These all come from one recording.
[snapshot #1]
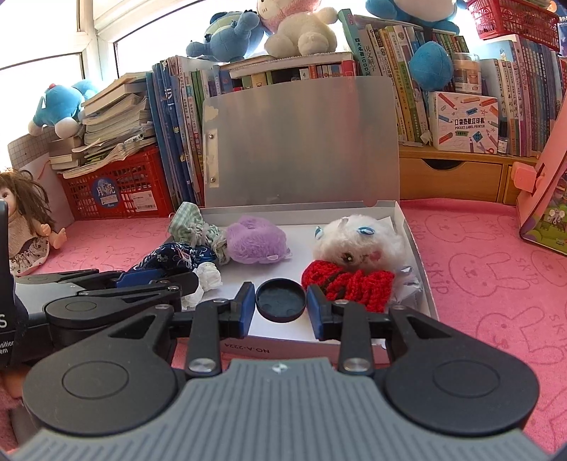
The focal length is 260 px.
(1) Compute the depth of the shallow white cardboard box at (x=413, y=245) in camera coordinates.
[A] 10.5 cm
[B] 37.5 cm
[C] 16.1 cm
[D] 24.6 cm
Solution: D
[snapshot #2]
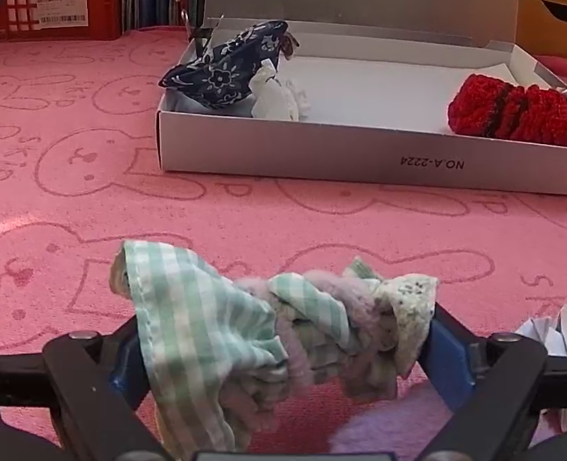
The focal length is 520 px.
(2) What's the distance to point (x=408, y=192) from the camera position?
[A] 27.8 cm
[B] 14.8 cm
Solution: A
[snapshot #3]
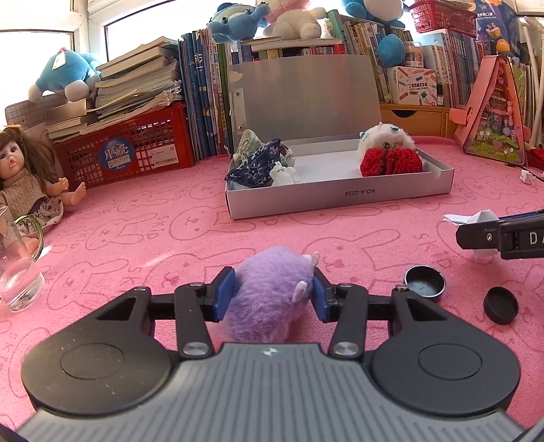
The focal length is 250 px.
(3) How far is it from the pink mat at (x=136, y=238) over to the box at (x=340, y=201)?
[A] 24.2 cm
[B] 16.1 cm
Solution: A
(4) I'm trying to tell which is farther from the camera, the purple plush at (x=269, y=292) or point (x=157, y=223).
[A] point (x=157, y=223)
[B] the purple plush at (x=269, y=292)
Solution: A
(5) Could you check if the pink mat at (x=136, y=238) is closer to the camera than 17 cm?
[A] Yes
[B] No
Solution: B
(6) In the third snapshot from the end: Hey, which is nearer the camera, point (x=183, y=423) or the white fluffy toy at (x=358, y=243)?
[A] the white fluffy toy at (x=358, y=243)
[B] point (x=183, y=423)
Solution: B
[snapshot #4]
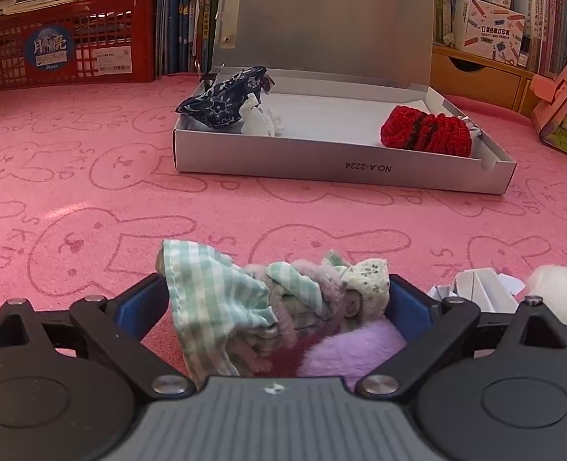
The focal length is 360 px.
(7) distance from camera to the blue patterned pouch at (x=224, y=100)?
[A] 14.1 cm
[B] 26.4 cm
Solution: B
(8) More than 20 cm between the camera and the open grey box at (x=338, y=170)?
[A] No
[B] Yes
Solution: B
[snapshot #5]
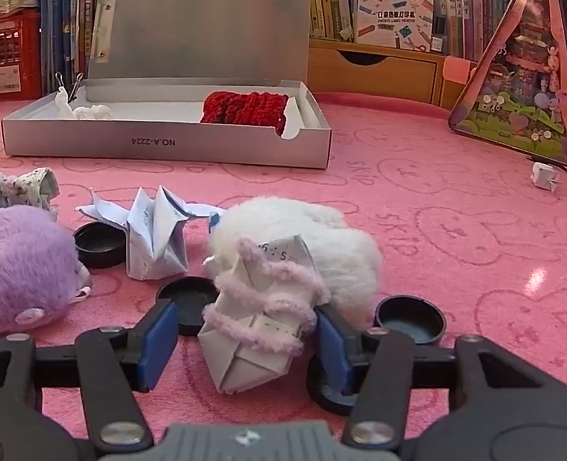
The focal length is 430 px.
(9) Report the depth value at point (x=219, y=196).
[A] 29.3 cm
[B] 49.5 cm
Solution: A
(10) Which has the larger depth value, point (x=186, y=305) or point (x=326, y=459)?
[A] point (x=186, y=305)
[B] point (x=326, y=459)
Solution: A
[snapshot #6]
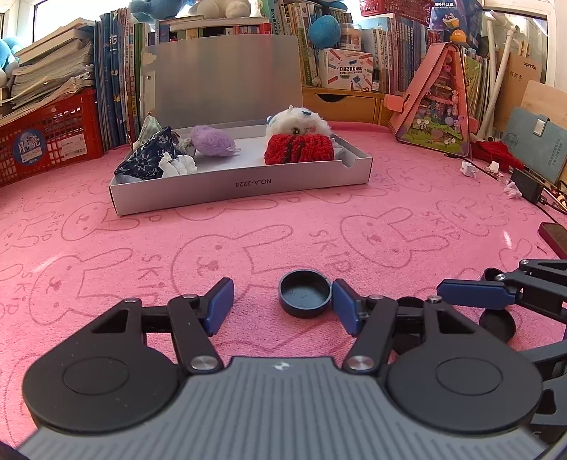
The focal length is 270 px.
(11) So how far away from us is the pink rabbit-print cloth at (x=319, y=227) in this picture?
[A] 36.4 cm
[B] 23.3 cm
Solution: B
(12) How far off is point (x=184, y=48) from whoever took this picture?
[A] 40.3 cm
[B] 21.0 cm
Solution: A
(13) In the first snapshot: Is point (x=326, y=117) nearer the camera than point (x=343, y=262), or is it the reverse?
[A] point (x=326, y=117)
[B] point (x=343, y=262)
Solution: B
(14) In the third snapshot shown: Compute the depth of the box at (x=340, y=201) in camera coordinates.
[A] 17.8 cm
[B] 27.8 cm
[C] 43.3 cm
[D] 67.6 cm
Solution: B
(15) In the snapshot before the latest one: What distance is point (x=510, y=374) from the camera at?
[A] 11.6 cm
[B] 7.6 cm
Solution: B
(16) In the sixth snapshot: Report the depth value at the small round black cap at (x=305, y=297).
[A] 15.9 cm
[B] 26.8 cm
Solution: A
